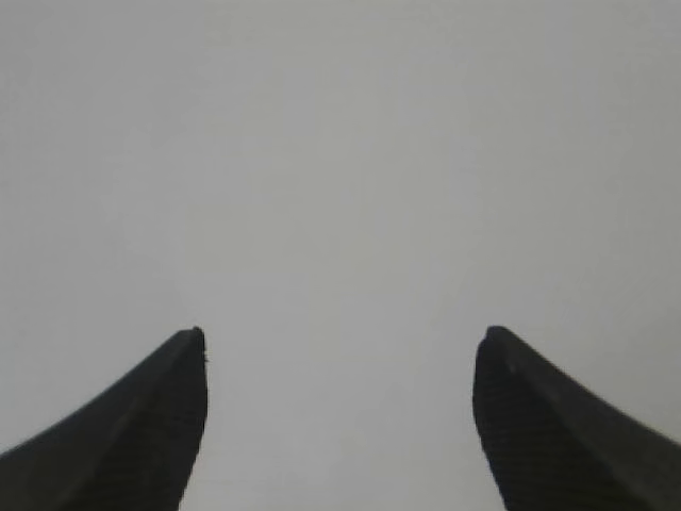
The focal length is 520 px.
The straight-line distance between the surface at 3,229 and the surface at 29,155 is 82 mm.
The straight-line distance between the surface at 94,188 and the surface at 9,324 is 174 mm.
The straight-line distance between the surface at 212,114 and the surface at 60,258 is 219 mm.
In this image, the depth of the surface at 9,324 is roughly 558 mm.
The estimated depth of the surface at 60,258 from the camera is 548 mm.
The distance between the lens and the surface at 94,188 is 538 mm.
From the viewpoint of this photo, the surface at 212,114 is 529 mm away.
